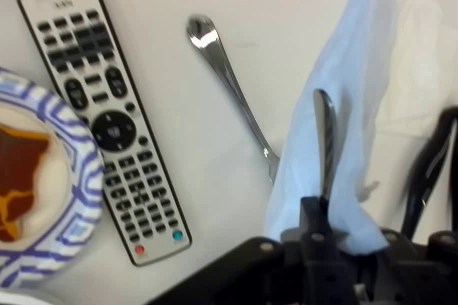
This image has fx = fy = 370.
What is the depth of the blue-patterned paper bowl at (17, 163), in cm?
25.8
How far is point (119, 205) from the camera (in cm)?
28.5
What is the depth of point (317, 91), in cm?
15.4
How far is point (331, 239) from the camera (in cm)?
12.4
